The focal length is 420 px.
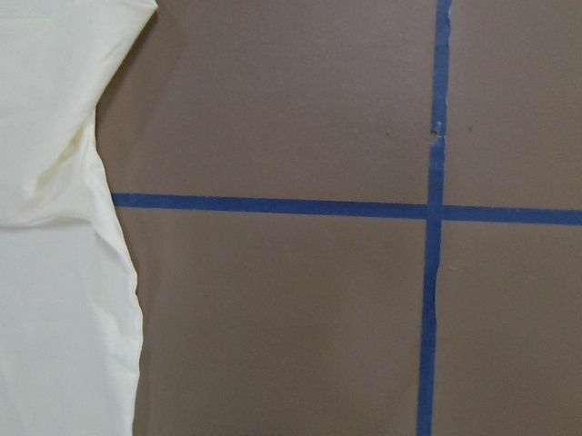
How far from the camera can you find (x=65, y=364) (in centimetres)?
28.8

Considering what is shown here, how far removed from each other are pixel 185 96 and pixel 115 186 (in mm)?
80

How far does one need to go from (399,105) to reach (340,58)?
0.052m

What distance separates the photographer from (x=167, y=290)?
0.289 m

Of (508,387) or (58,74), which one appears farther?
(58,74)

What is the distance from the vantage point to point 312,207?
285 millimetres

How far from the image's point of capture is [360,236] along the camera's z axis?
0.282m

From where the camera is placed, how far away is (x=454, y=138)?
0.281 metres

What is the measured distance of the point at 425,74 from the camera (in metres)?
0.283

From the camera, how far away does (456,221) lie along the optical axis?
0.916 feet

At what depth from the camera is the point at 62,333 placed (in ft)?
0.945

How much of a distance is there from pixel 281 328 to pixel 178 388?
8.2 centimetres

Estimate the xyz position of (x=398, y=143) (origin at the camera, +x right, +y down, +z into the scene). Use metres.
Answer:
(0.072, -0.049, 0.283)

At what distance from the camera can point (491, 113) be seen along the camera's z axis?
28.0cm

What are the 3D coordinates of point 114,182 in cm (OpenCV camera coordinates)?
(-12.4, -2.4, 29.4)

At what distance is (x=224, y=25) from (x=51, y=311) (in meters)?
0.231

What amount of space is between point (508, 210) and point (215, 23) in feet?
0.775

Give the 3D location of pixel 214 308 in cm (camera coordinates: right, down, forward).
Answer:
(-5.3, 6.3, 28.7)

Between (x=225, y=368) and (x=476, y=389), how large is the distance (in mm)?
166
